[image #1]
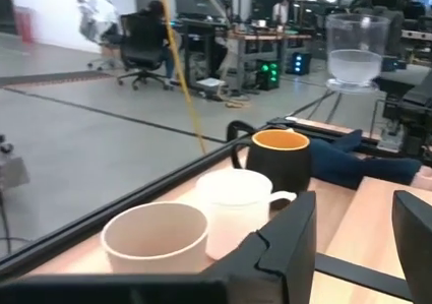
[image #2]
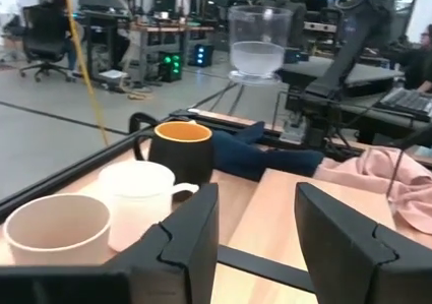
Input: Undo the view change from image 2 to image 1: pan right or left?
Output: Right
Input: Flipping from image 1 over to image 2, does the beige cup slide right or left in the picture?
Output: Left
